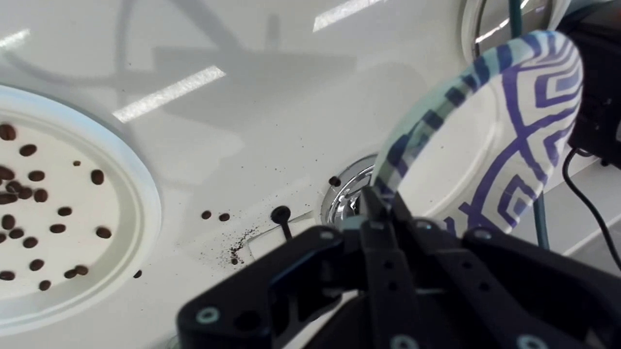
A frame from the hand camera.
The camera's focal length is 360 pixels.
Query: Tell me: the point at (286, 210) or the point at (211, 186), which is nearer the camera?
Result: point at (211, 186)
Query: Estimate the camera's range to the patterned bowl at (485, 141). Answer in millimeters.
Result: 213
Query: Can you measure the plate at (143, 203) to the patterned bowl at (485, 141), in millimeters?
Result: 253
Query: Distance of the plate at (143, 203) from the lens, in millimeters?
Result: 285
